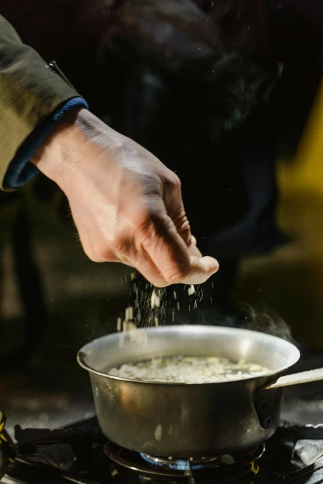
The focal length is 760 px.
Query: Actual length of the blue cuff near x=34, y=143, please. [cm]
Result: 8.3cm
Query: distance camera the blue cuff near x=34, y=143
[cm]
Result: 54.8cm
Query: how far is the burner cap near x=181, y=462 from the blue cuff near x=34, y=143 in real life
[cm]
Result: 27.9cm
